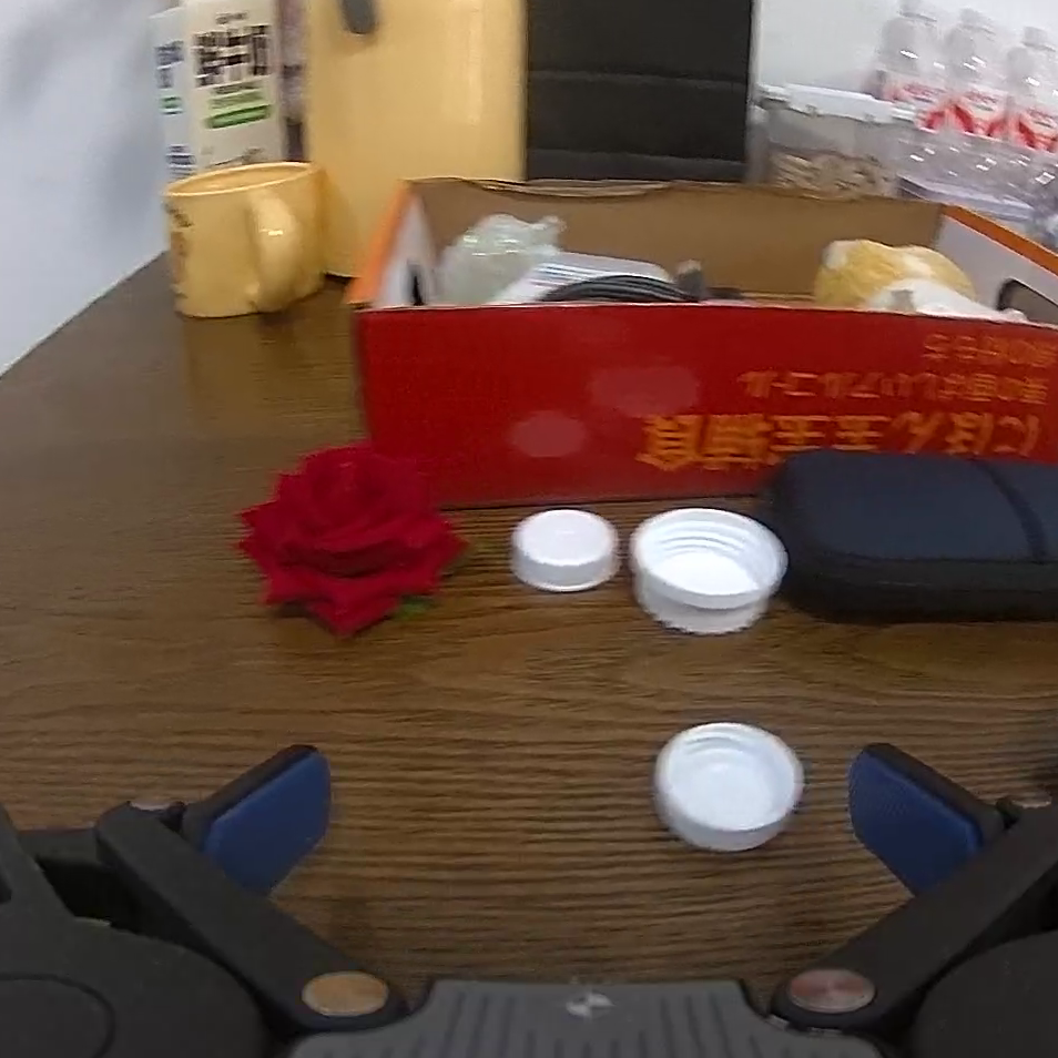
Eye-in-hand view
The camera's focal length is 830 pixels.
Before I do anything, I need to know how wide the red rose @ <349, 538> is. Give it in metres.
0.055 m
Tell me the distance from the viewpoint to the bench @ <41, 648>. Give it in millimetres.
207 mm
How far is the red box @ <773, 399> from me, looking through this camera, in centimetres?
25.7 cm
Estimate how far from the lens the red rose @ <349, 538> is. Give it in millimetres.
209 mm
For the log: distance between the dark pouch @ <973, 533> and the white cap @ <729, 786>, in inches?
4.3 in
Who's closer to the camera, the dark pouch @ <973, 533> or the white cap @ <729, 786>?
the white cap
